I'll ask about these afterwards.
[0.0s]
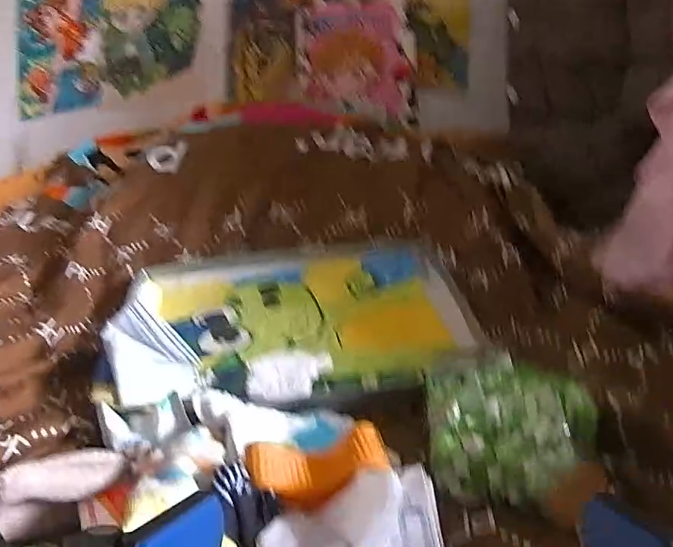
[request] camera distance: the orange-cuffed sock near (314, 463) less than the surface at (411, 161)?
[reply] Yes.
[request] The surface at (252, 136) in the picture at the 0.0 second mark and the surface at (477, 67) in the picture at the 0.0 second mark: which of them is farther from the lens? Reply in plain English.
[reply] Of the surface at (252, 136) in the picture at the 0.0 second mark and the surface at (477, 67) in the picture at the 0.0 second mark, the camera is farther from the surface at (477, 67) in the picture at the 0.0 second mark.
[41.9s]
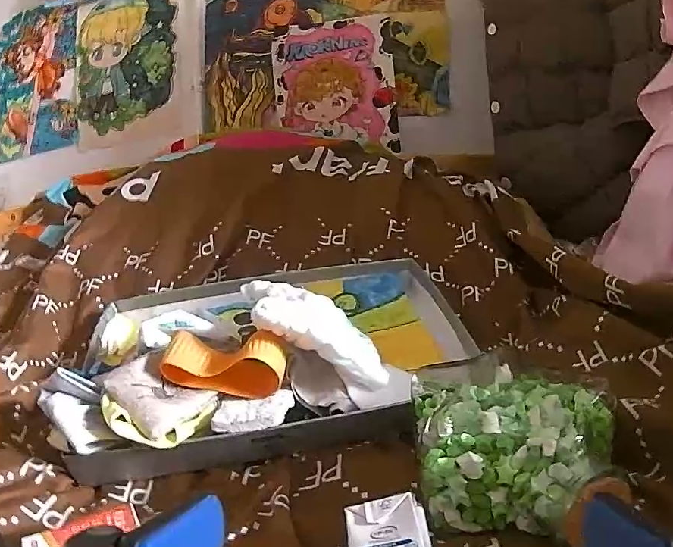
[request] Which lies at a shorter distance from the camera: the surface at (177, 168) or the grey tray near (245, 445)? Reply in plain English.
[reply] Between the surface at (177, 168) and the grey tray near (245, 445), the one closer to the camera is the grey tray near (245, 445).
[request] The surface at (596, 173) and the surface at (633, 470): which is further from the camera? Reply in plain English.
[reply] Given the surface at (596, 173) and the surface at (633, 470), the farther one from the lens is the surface at (596, 173).
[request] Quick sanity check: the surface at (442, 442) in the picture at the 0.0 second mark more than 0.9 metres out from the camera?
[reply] No.
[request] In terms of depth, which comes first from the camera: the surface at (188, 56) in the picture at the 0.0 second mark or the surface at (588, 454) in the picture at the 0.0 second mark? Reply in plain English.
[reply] Between the surface at (588, 454) in the picture at the 0.0 second mark and the surface at (188, 56) in the picture at the 0.0 second mark, the nearer to the camera turns out to be the surface at (588, 454) in the picture at the 0.0 second mark.
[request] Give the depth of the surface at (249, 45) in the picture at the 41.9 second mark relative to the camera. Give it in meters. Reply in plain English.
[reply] Relative to the camera, the surface at (249, 45) in the picture at the 41.9 second mark sits at a depth of 1.180 metres.
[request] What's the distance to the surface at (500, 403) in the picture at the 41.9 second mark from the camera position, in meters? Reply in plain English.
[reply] Relative to the camera, the surface at (500, 403) in the picture at the 41.9 second mark sits at a depth of 0.352 metres.
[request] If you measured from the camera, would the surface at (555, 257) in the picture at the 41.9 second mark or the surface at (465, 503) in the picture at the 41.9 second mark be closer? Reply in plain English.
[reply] The surface at (555, 257) in the picture at the 41.9 second mark and the surface at (465, 503) in the picture at the 41.9 second mark differ in depth, and the closer of them is the surface at (465, 503) in the picture at the 41.9 second mark.
